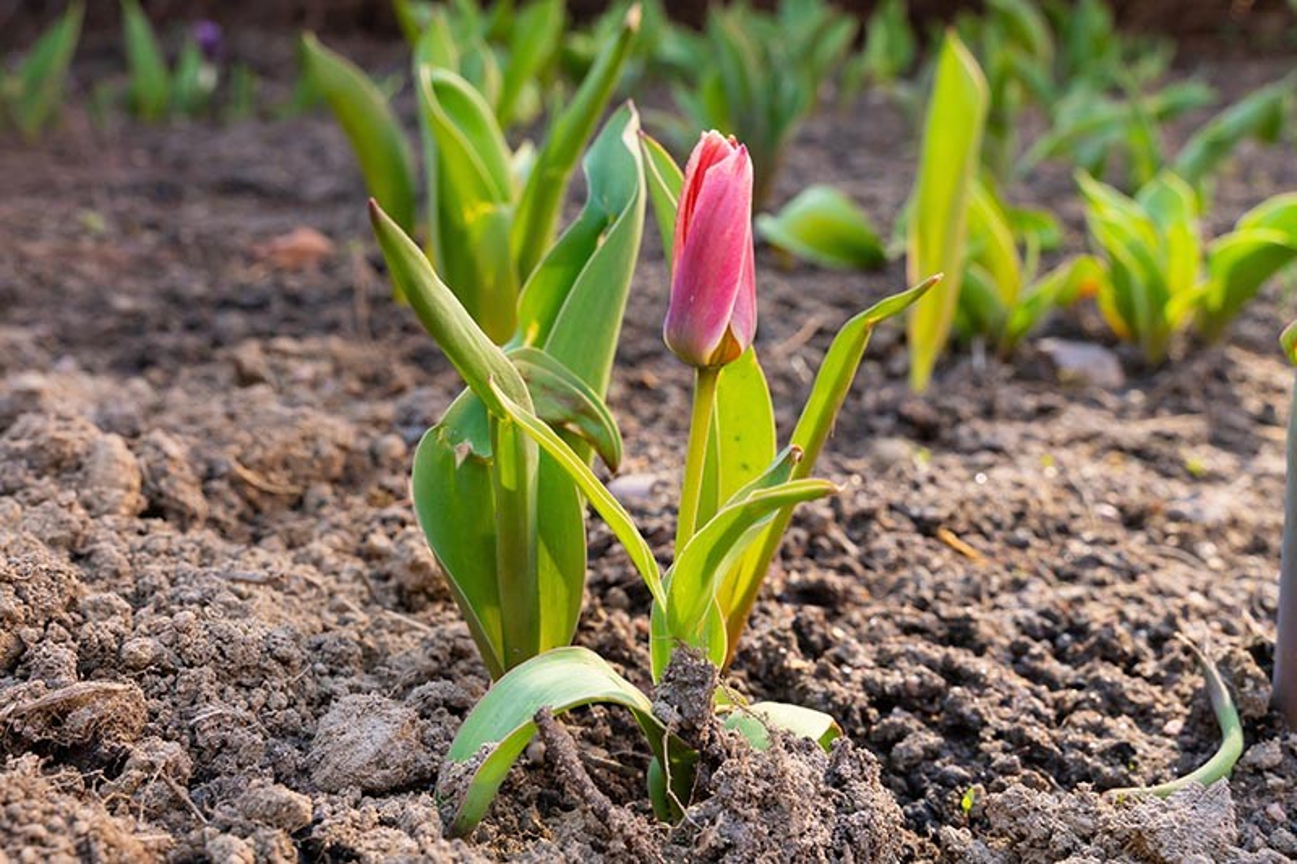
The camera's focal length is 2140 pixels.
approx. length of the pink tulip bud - 57 mm
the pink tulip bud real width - 20 mm
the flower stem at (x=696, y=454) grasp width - 5 mm
